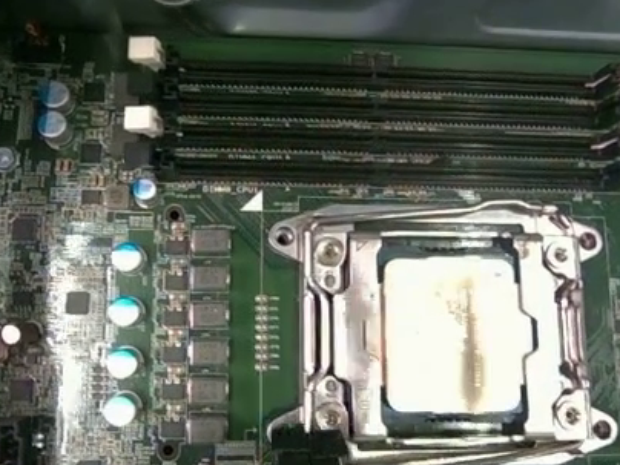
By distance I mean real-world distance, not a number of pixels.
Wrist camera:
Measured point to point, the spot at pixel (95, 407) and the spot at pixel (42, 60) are one hundred five millimetres apart.
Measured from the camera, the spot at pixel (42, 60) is one hundred eighty millimetres away.
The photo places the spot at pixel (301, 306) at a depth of one hundred seventy-eight millimetres.
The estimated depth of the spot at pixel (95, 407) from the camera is one hundred sixty-eight millimetres.
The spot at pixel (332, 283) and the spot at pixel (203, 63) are seventy-seven millimetres apart.
